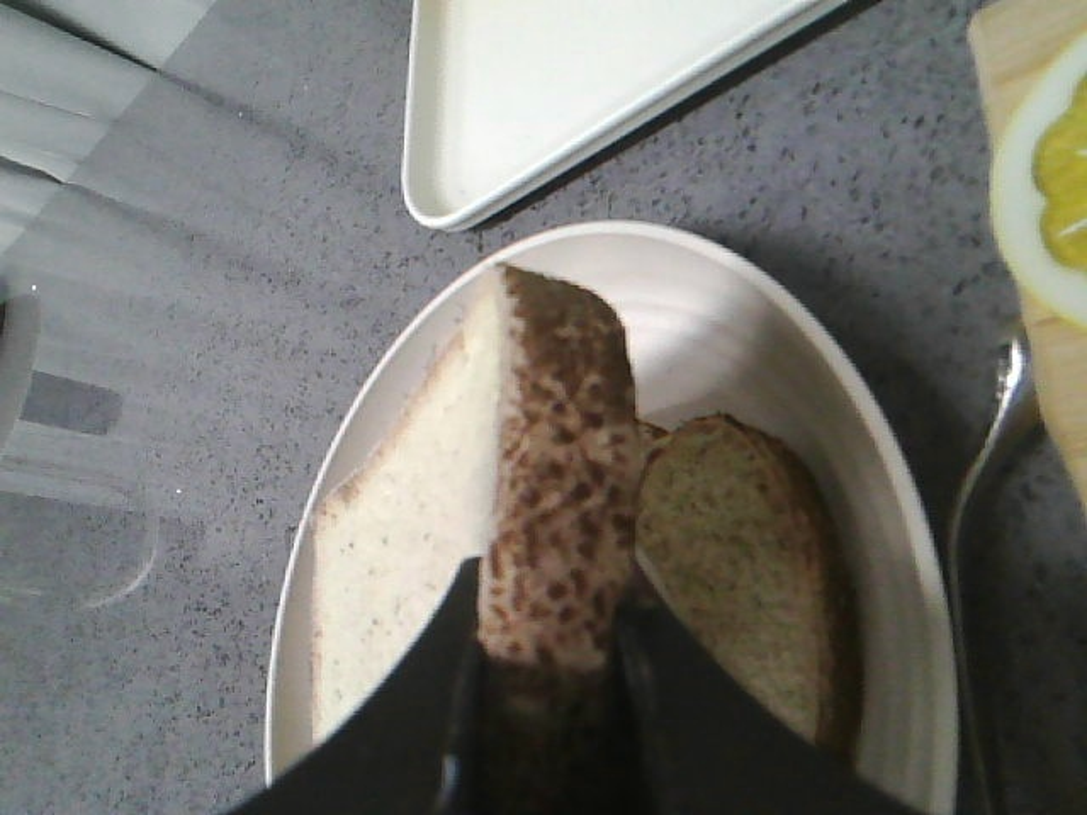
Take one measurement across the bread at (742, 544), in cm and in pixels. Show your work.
Real size ~ 5.8 cm
Edge pixels: (663, 438), (860, 700)
Size in pixels = sqrt((860 - 663)**2 + (700 - 438)**2) = 328 px
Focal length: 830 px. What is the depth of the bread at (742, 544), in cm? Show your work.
Distance = focal length * real size / size in pixels = 830 * 5.8 / 328 = 14.7 cm
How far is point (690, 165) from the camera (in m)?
0.218
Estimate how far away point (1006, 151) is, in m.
0.140
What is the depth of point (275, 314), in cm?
37.4
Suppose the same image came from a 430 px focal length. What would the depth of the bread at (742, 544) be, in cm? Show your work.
Distance = focal length * real size / size in pixels = 430 * 5.8 / 328 = 7.6 cm
